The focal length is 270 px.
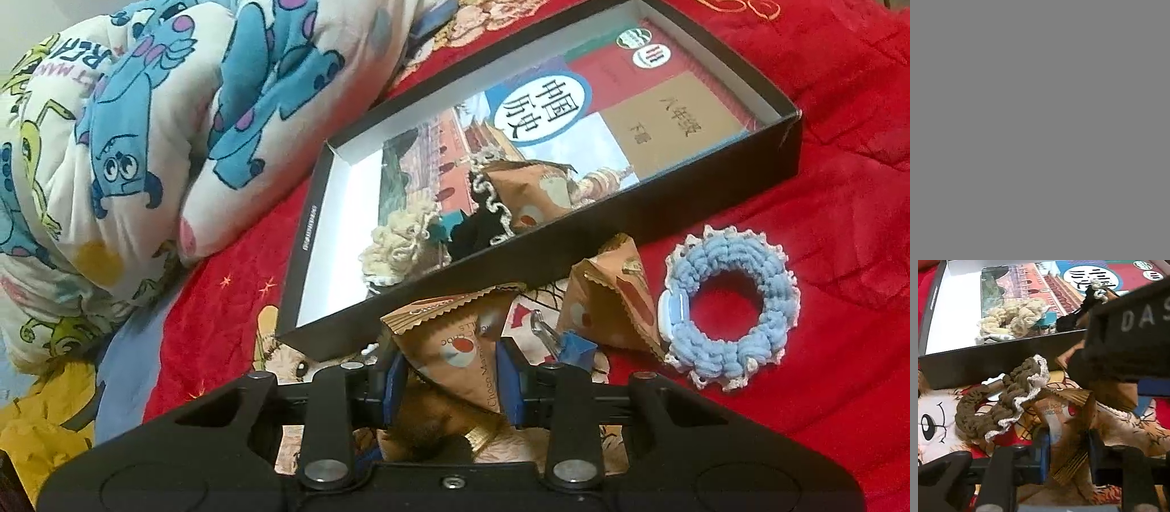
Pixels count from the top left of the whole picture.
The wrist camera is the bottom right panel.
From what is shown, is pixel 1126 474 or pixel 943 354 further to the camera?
pixel 943 354

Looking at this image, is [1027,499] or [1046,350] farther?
[1046,350]

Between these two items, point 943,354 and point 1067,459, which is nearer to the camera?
point 1067,459

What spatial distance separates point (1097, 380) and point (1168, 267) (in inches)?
11.89

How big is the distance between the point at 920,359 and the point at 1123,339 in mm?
170

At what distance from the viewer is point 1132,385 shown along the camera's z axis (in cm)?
15.2

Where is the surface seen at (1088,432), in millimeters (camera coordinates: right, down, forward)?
(23, 24, 137)

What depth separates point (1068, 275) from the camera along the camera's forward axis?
0.339 meters

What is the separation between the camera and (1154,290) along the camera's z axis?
0.062 m

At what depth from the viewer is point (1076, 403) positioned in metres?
0.139

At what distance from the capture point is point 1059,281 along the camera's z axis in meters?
0.327

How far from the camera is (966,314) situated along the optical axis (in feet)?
0.947

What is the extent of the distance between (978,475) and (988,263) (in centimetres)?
33.4

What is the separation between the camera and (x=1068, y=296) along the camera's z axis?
30.5 cm

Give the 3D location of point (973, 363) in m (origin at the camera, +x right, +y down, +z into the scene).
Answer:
(-0.056, -0.018, 0.208)

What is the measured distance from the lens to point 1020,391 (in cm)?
15.5
